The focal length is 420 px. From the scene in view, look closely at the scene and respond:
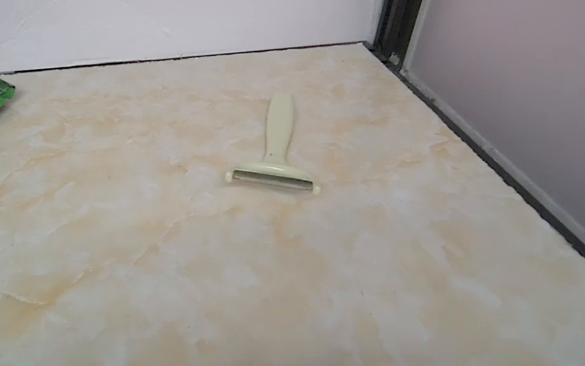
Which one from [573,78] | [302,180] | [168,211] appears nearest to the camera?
[168,211]

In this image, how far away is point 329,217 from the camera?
291 mm

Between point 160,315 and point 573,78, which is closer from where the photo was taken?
point 160,315

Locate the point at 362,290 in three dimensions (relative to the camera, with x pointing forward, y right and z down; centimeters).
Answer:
(25.3, 3.6, 5.6)

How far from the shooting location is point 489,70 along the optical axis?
0.44 m

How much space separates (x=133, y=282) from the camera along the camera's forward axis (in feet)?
0.76

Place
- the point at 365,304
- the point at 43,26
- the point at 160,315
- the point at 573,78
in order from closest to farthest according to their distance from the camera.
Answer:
the point at 160,315 < the point at 365,304 < the point at 573,78 < the point at 43,26

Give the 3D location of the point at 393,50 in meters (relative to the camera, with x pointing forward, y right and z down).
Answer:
(0.543, 0.115, -0.151)

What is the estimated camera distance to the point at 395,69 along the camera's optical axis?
54.0 cm

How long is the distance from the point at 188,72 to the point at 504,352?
0.33m

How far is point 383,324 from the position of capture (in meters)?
0.24

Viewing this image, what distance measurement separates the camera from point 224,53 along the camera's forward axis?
0.49 m

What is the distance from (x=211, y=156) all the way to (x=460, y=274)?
17.7cm

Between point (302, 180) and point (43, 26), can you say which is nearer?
point (302, 180)

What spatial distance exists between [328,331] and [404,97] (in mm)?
248

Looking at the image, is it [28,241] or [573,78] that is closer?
[28,241]

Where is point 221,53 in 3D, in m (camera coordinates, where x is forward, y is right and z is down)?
(0.493, -0.087, -0.146)

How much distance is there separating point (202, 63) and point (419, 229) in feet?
0.86

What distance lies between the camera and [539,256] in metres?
0.29

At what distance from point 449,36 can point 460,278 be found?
294mm

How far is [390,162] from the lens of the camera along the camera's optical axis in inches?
13.42

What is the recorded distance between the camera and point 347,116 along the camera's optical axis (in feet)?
1.25

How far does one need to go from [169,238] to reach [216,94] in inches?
6.75
